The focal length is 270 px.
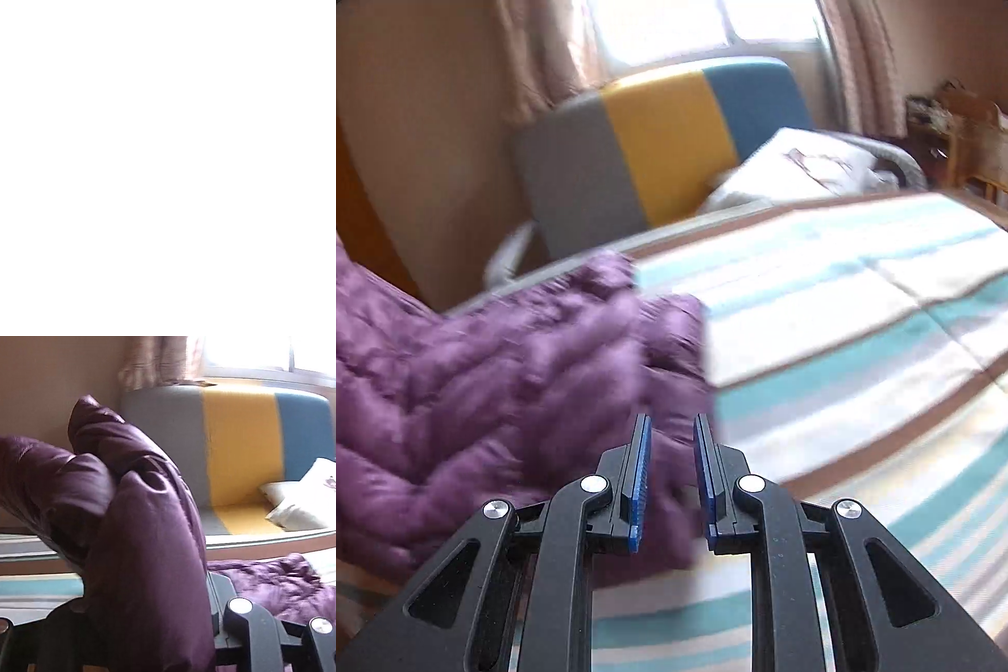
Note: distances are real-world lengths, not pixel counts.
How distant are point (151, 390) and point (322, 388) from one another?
1126 millimetres

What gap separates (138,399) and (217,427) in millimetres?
375

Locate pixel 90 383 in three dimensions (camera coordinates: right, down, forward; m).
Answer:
(-0.416, -0.648, 1.306)

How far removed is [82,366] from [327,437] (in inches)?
54.48

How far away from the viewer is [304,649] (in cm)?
6.9

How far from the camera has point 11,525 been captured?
1579mm

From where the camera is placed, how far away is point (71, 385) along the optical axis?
51.35 inches

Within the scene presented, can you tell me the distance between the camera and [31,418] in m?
1.354

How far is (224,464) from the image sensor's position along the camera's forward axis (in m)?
1.181

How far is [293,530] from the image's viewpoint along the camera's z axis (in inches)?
32.06

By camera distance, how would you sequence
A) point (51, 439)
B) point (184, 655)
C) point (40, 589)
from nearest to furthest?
point (184, 655)
point (40, 589)
point (51, 439)

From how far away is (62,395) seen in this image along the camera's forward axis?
1.322 m

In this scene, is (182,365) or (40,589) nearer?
(40,589)

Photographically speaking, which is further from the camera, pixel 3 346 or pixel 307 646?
pixel 3 346

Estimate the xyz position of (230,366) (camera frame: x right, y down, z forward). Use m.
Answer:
(0.370, -0.794, 1.397)

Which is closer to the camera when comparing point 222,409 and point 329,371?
point 222,409

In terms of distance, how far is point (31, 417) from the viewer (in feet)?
4.437

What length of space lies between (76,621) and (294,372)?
70.07 inches

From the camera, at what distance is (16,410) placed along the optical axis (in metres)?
1.328

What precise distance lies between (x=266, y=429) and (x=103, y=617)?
4.165 ft

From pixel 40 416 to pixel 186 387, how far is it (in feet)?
2.738

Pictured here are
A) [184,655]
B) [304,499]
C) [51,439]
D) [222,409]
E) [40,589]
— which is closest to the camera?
[184,655]

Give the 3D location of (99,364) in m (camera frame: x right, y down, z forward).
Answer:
(-0.364, -0.741, 1.269)
